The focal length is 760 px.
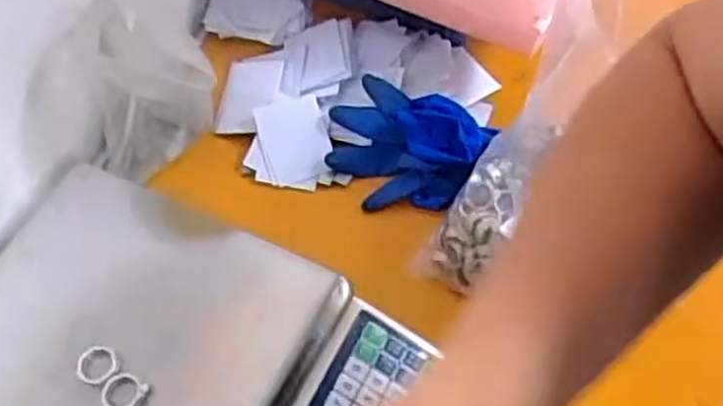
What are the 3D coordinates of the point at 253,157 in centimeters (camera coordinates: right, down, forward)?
(-9.1, -3.9, 65.8)

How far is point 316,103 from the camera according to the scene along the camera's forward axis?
26.45 inches

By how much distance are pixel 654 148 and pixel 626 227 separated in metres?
0.037

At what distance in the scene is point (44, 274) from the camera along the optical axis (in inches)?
20.46

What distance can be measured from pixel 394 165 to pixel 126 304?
9.88 inches

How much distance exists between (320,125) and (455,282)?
0.597 feet

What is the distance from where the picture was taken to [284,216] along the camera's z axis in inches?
25.82

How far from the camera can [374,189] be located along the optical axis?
25.30 inches

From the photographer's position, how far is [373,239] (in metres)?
0.637

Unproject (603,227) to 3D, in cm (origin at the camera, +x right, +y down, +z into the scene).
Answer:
(9.3, 0.9, 28.8)

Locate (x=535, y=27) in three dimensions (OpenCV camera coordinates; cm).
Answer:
(13.9, -14.1, 61.0)

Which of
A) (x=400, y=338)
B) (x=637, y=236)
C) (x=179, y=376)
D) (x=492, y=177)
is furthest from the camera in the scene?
(x=492, y=177)

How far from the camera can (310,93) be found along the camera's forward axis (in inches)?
26.60

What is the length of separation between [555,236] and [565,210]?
1.2cm

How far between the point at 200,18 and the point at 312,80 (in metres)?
0.132

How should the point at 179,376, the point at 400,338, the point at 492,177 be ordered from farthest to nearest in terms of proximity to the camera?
the point at 492,177, the point at 400,338, the point at 179,376

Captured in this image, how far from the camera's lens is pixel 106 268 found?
519 millimetres

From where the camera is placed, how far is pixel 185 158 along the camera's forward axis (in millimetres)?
661

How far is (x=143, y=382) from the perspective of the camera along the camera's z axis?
467 millimetres

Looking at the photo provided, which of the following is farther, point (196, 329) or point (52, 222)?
point (52, 222)

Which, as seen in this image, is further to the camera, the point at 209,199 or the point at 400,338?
the point at 209,199

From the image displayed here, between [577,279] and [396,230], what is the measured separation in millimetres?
359

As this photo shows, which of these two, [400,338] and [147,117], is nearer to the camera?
[400,338]
